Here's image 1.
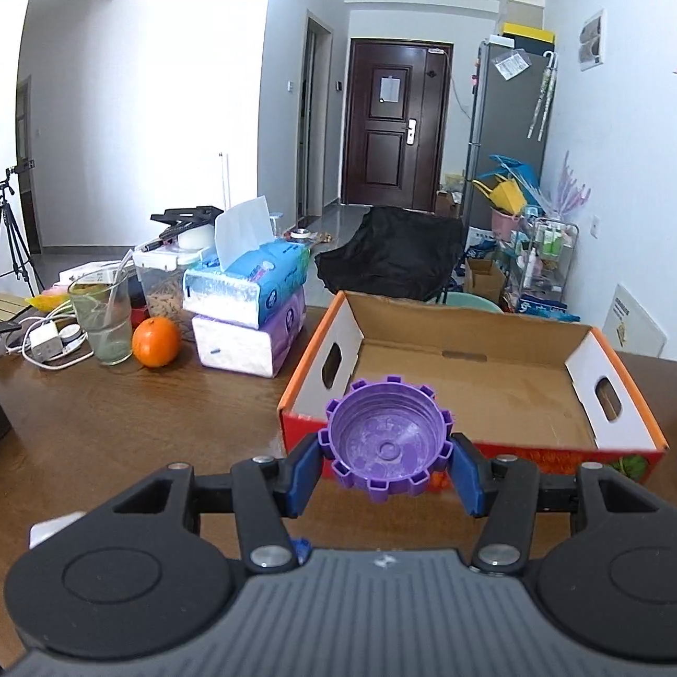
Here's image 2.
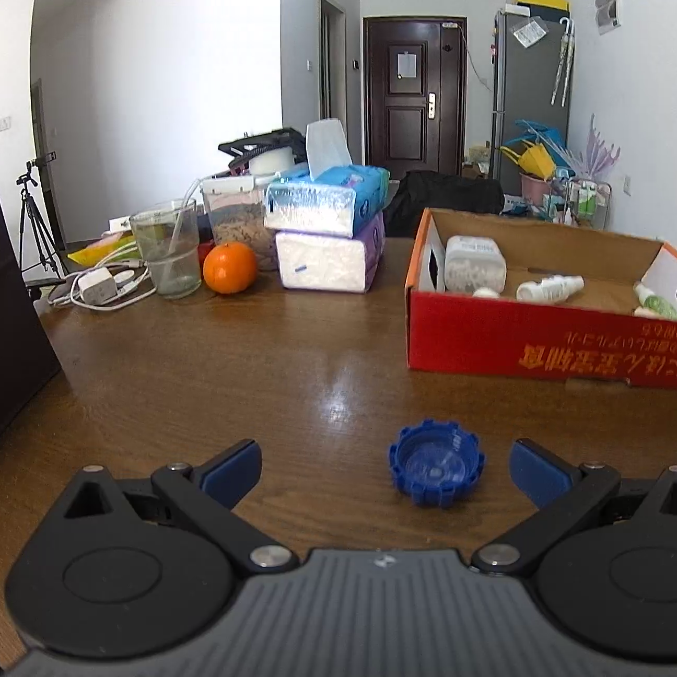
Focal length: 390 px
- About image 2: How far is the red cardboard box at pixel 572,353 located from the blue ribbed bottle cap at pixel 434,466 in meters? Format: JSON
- {"result_m": 0.142}
